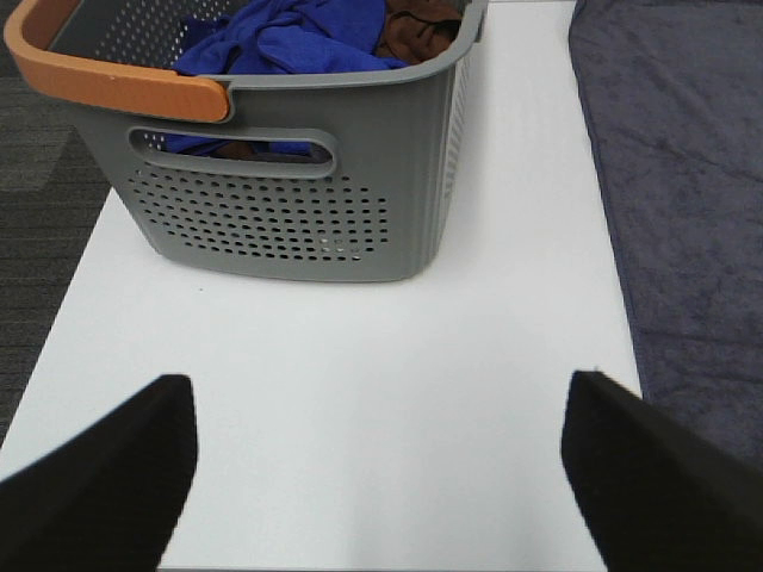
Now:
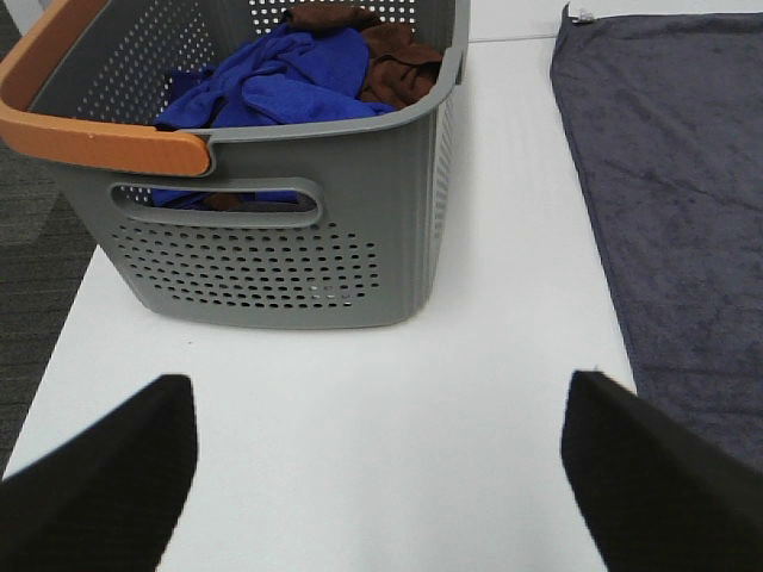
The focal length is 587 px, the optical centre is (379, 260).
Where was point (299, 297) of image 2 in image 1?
[309, 249]
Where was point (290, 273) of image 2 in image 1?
[301, 225]
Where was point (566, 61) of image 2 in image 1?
[585, 25]
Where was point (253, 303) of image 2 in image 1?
[263, 253]
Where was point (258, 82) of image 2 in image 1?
[273, 33]
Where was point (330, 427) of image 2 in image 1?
[335, 375]
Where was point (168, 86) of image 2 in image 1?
[183, 34]
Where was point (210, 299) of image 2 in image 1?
[222, 247]
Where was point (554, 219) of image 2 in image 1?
[564, 185]
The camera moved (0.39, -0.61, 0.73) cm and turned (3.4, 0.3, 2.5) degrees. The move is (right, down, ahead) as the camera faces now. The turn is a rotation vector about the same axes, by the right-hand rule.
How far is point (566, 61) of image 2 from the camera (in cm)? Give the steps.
In image 1: (585, 25)
Lens distortion: small
Corrected for the turn = (585, 25) rotated by (-3.4, -0.3, -2.5) degrees = (568, 56)
Disparity in y = 56 - 61 = -5 px, too small to triangulate
Depth by eye ≈ 64.9 cm
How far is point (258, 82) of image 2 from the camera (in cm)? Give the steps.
In image 1: (273, 33)
Lens distortion: small
Corrected for the turn = (273, 33) rotated by (-3.4, -0.3, -2.5) degrees = (263, 77)
Disparity in x = 263 - 258 = 5 px, too small to triangulate
Depth by eye ≈ 50.2 cm
